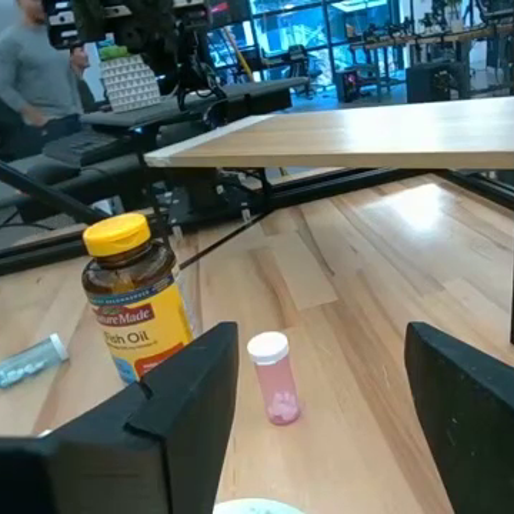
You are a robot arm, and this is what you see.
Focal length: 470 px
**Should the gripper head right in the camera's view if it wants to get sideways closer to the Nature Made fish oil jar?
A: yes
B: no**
B

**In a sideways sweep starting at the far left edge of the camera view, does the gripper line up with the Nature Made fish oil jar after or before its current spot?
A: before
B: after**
A

